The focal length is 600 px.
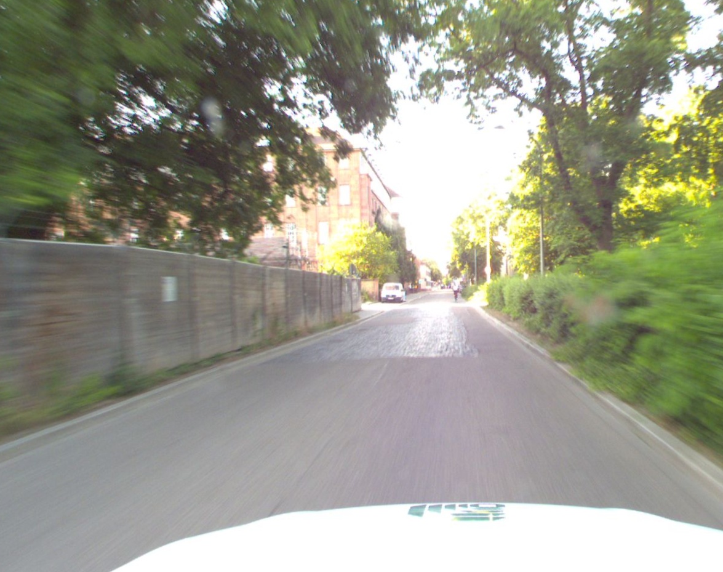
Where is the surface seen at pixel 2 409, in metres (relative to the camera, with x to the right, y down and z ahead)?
(-3.92, 1.35, 7.38)

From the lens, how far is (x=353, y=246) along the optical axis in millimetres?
59980

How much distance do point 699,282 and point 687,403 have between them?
107 cm

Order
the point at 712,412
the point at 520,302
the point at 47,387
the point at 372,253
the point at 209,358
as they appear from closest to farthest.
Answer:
the point at 712,412
the point at 47,387
the point at 209,358
the point at 520,302
the point at 372,253

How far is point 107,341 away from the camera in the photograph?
9.33 metres

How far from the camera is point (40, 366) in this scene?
8.00 m

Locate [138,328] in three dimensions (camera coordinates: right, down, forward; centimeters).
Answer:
(-341, 66, 1011)

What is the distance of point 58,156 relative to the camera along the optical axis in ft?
28.2

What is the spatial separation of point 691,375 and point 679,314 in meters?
0.59

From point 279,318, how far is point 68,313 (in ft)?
32.1

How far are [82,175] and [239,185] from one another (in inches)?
313

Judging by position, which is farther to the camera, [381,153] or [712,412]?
[381,153]

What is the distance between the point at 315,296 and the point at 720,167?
2068cm

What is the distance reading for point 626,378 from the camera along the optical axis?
7144mm

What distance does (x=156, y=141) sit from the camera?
1041cm

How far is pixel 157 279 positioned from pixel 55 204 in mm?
3104

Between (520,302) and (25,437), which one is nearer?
(25,437)

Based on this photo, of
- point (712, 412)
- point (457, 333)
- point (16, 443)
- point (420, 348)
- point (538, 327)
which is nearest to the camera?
point (712, 412)

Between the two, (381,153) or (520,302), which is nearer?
(381,153)

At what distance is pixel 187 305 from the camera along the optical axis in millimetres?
11881

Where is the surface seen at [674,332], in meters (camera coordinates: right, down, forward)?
(2.83, 0.42, 5.02)

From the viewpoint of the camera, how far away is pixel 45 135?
8531 millimetres

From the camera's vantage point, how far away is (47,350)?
8139 millimetres
